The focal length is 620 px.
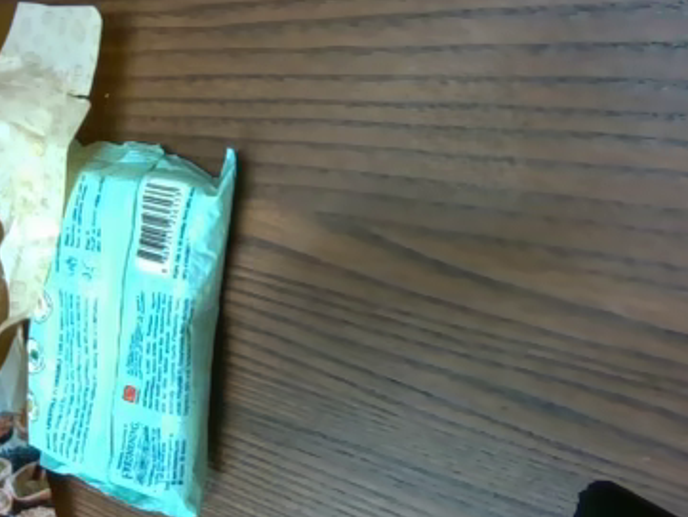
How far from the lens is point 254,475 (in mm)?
219

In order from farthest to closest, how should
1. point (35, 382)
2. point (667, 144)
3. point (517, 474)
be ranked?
point (35, 382) > point (517, 474) > point (667, 144)

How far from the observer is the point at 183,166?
0.641 feet

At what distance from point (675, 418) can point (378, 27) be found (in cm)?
13.6

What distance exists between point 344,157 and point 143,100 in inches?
2.91

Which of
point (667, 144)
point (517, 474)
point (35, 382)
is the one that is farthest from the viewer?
point (35, 382)

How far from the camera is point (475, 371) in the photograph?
7.44 inches

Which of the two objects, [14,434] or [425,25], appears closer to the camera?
[425,25]

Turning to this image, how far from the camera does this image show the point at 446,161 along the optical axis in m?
0.181

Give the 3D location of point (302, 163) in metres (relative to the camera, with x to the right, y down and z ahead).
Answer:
(-0.014, -0.030, 0.194)

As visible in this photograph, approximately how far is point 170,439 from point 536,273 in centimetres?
12.4

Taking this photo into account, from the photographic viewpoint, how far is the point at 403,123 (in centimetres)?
18.3

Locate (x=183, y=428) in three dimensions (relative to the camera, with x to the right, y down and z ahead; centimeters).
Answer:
(-5.2, 5.5, 19.5)

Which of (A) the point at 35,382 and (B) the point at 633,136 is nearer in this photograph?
(B) the point at 633,136

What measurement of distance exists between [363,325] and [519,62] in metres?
0.087

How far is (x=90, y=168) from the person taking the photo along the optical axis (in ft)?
0.651

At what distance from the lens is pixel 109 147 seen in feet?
0.680

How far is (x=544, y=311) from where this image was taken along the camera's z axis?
18.0cm

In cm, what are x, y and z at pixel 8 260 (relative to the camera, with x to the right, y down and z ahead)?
(-11.5, 0.0, 20.1)

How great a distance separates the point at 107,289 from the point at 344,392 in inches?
3.35

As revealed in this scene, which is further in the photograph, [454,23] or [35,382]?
[35,382]

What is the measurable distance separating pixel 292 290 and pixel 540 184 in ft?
0.266

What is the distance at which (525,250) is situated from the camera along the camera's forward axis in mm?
179
